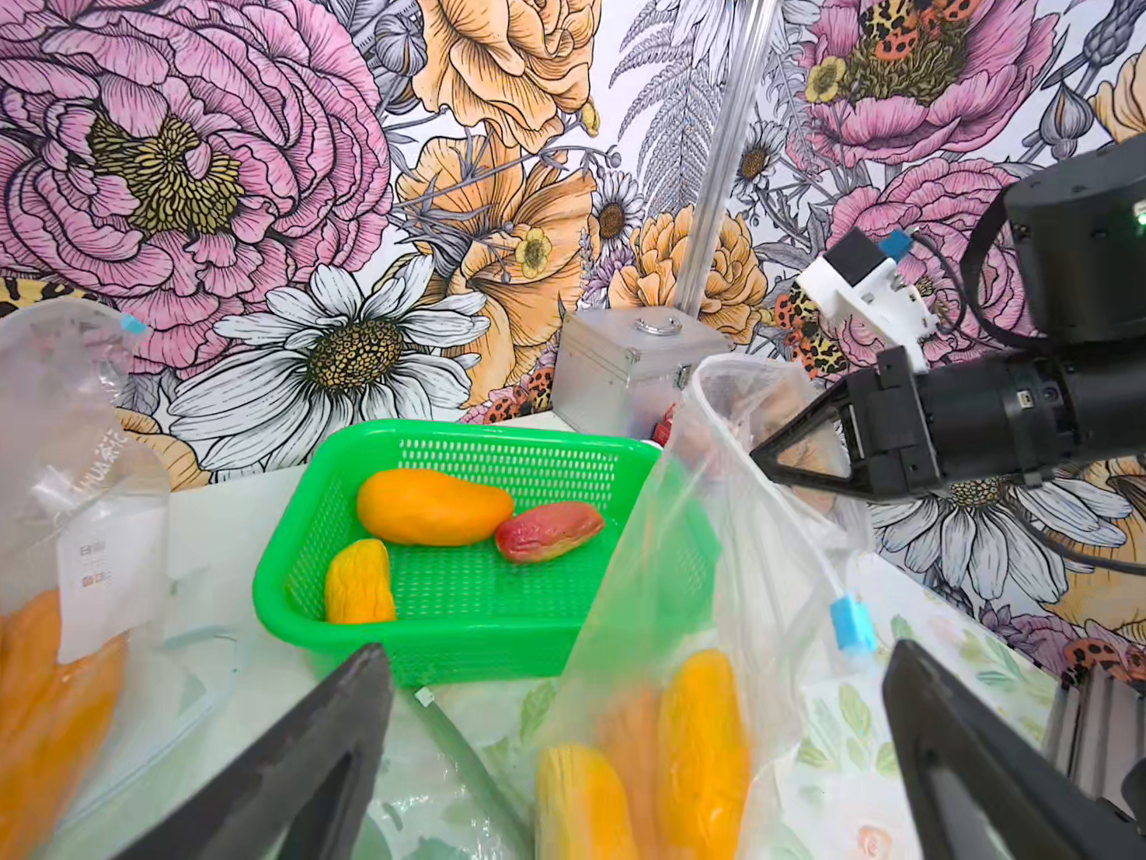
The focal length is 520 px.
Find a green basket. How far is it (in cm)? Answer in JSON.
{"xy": [486, 621], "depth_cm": 37.7}
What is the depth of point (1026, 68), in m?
0.616
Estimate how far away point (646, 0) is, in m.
0.691
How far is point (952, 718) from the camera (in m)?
0.076
